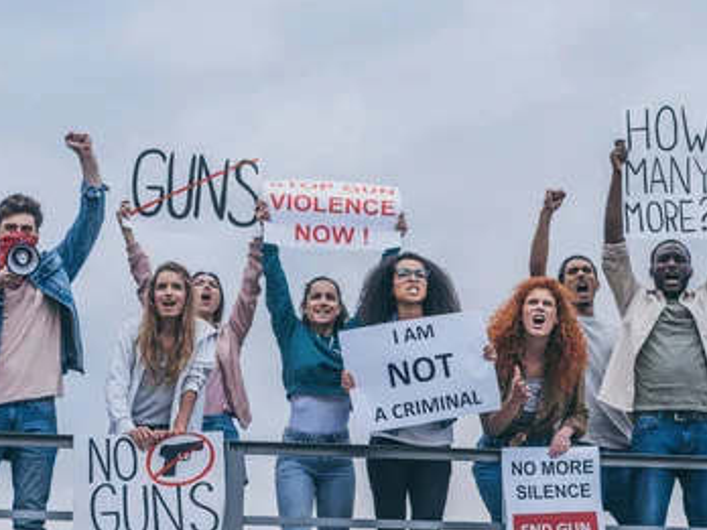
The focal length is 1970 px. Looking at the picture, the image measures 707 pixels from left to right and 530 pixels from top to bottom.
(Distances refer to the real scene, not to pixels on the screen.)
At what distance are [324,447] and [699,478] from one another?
87.0 inches

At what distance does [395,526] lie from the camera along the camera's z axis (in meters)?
10.6

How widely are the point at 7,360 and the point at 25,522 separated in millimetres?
936

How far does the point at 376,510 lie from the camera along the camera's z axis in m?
10.9

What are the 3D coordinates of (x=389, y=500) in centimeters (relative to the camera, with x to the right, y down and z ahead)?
(20, 130, 1092)

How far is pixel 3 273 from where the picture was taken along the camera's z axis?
429 inches

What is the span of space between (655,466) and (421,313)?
160 centimetres

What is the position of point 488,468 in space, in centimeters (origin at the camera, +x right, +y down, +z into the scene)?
(77, 116, 1126)

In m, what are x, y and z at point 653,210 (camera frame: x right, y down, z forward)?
(1.82, -0.33, 11.95)

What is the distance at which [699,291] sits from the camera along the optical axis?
11822 mm

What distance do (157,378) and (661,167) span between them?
11.3 ft

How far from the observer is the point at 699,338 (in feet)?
37.8

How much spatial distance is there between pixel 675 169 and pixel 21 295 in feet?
13.3

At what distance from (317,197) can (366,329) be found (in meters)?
1.15

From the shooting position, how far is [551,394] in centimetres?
1119

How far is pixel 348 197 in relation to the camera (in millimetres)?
12020

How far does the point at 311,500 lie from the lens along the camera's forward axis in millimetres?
10892

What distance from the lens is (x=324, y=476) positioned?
10938 mm
